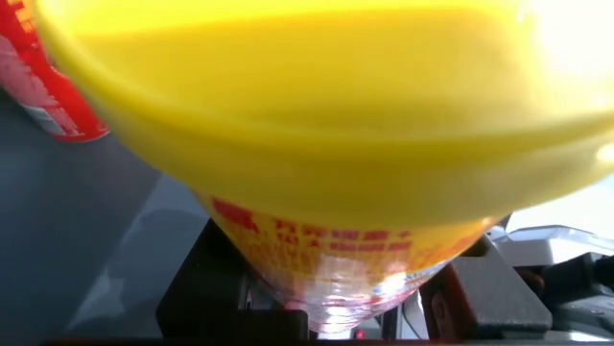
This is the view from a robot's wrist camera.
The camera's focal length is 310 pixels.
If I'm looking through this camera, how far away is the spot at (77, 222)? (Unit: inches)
About 8.6 in.
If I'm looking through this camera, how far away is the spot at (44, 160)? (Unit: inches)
About 9.3 in.
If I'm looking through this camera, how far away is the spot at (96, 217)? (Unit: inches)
About 8.8 in.
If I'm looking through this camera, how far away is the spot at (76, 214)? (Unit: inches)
About 8.7 in.
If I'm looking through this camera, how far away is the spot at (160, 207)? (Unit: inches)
About 9.4 in.
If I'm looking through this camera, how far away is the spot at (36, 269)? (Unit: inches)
About 7.8 in.
